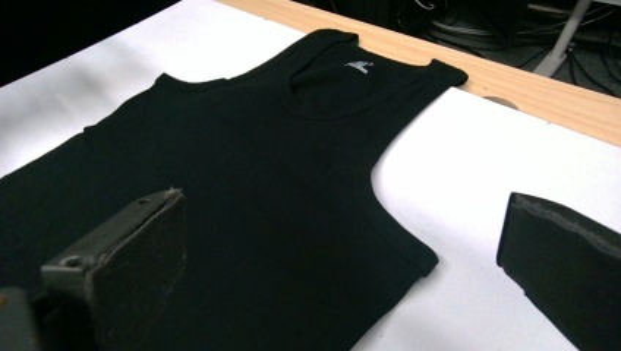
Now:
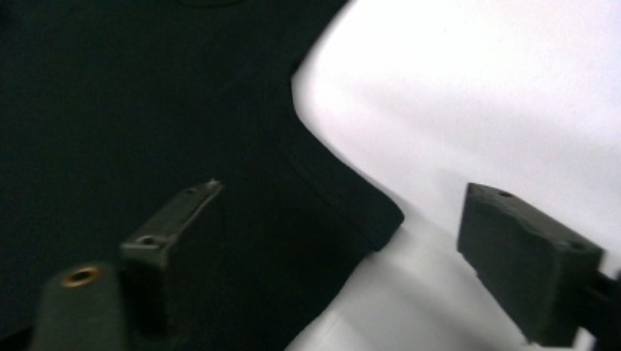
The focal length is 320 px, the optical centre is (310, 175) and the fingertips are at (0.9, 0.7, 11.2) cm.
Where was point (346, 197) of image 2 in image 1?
[407, 247]
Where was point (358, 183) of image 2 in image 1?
[414, 242]
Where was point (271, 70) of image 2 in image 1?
[358, 168]
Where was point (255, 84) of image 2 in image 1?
[348, 175]
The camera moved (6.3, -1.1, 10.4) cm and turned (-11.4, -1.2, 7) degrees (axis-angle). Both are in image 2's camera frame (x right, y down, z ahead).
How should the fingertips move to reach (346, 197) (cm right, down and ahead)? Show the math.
Match in image 1: (407, 247)
Lens distortion: small
With the camera's turn undone = (407, 247) rotated by (11.4, 1.2, -7) degrees = (416, 170)
Parallax in x = 416 - 346 = 70 px
Pixels from centre = 416 - 310 = 106 px
Depth = (focal length · move right - pixels from centre · move ahead) / parallax = (320 · 6.3 - 106 · 10.4) / 70 = (2016 - 1102.4) / 70 = 913.6 / 70 = 13.1 cm
Right of the camera = (x - centre x) · depth / focal length = (346 - 310) · 13.1 / 320 = 1.5 cm
Down from the camera = (y - centre y) · depth / focal length = (197 - 175) · 13.1 / 320 = 0.9 cm
From the fingertips = (right, down, depth) - fingertips = (1.5, 0.9, 13.1) - (0.9, 0.7, 11.2) = (0.6, 0.2, 1.9) cm
Would closing now pinch that exact spot? no
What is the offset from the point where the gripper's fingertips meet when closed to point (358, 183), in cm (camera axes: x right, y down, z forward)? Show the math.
Match in image 1: (414, 242)
Lens distortion: small
With the camera's turn undone = (414, 242) rotated by (11.4, 1.2, -7) degrees = (423, 164)
Parallax in x = 423 - 358 = 65 px
Pixels from centre = 423 - 310 = 113 px
Depth = (focal length · move right - pixels from centre · move ahead) / parallax = (320 · 6.3 - 113 · 10.4) / 65 = (2016 - 1175.2) / 65 = 840.8 / 65 = 12.9 cm
Right of the camera = (x - centre x) · depth / focal length = (358 - 310) · 12.9 / 320 = 1.9 cm
Down from the camera = (y - centre y) · depth / focal length = (183 - 175) · 12.9 / 320 = 0.3 cm
From the fingertips = (right, down, depth) - fingertips = (1.9, 0.3, 12.9) - (0.9, 0.7, 11.2) = (1.0, -0.4, 1.7) cm
Would closing now pinch that exact spot? no
